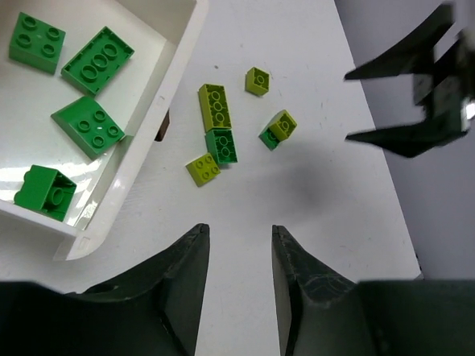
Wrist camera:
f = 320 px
to line up with the gripper, the yellow-green block at pixel (204, 169) should go in the frame to the right.
In the image, the green brick at pixel (85, 122) is, relative to the yellow-green block at pixel (204, 169), on the left.
the green brick at pixel (85, 122) is the destination; in depth from the camera, the yellow-green block at pixel (204, 169) goes closer
With respect to the green lego at pixel (37, 42), the fingertips show up on the right side of the frame.
